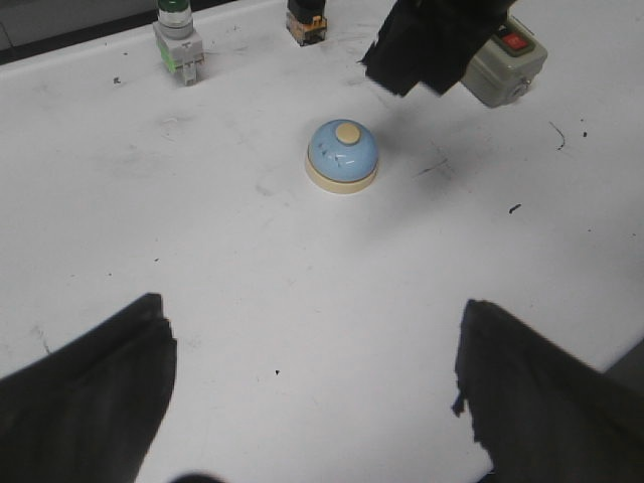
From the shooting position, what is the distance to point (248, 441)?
12.19 inches

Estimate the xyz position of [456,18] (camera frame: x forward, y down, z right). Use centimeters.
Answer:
(24.7, -10.0, 6.6)

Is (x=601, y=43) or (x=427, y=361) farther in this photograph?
(x=601, y=43)

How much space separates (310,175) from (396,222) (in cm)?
8.3

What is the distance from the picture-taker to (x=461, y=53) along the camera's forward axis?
0.811 feet

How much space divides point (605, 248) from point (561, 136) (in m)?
0.123

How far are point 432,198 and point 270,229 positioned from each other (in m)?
0.143

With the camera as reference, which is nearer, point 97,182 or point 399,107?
point 97,182

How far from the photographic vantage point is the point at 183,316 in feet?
1.133

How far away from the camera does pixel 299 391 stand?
329 mm

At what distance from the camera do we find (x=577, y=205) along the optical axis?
1.451ft

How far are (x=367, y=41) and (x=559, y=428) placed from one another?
49.6 cm

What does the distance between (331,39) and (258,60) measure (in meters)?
0.085

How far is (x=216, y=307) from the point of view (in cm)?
35.2

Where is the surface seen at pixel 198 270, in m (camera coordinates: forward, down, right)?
(0.365, 0.038, -0.092)

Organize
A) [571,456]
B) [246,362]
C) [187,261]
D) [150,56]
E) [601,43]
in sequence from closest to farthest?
1. [571,456]
2. [246,362]
3. [187,261]
4. [150,56]
5. [601,43]

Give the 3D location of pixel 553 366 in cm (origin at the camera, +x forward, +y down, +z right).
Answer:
(8.1, 2.4, 3.8)

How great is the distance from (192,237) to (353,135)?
15.0cm

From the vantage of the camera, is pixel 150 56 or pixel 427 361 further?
pixel 150 56

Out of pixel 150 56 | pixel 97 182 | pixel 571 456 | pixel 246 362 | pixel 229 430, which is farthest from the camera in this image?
pixel 150 56

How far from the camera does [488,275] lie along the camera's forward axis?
39.4 centimetres

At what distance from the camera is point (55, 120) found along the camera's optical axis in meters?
0.419

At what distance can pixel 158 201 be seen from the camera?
0.391 m
